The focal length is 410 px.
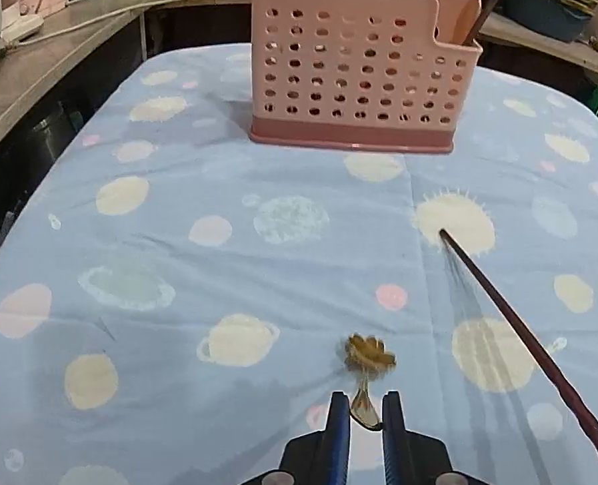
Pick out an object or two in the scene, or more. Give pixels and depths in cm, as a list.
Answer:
- pink perforated utensil basket [358, 64]: 30.1 cm
- gold spoon [370, 361]: 21.0 cm
- light blue planet-print cloth [165, 278]: 25.2 cm

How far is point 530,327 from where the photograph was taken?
229 mm

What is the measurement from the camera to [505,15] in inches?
32.02

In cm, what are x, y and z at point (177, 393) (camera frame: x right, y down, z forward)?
(-6.6, 7.7, 20.0)

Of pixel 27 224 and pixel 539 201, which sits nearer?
pixel 27 224

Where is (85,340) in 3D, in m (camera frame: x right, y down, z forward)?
(-0.131, 0.054, 0.219)

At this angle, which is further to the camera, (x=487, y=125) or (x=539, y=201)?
(x=487, y=125)

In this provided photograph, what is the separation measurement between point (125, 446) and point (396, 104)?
314mm

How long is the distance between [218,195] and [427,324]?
17.8 cm

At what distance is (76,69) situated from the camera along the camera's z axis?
23.05 inches

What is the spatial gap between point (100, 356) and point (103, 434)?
1.87 inches

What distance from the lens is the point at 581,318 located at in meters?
0.23

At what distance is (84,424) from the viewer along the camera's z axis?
18.4 centimetres

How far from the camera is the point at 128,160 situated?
34.2 centimetres

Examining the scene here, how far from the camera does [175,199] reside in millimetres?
304

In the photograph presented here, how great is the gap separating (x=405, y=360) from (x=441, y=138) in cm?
22.6

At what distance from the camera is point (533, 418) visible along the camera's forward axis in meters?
0.19

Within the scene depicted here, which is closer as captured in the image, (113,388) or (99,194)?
(113,388)
